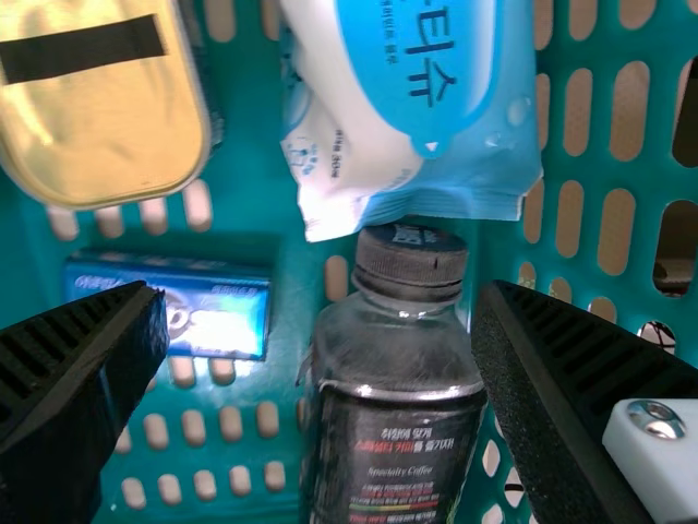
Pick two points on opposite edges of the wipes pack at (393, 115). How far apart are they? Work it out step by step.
Real size ≈ 7.9 cm
Opposite edges: (284, 122), (534, 106)
Size in pixels = sqrt((534 - 284)^2 + (122 - 106)^2) = 251 px
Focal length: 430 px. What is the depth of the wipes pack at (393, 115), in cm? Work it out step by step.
Depth = focal length * real size / size in pixels = 430 * 7.9 / 251 = 13.5 cm
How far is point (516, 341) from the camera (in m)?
0.090
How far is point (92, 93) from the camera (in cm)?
11.4
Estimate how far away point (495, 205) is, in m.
0.159
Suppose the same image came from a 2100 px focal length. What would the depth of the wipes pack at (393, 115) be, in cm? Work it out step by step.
Depth = focal length * real size / size in pixels = 2100 * 7.9 / 251 = 66.1 cm
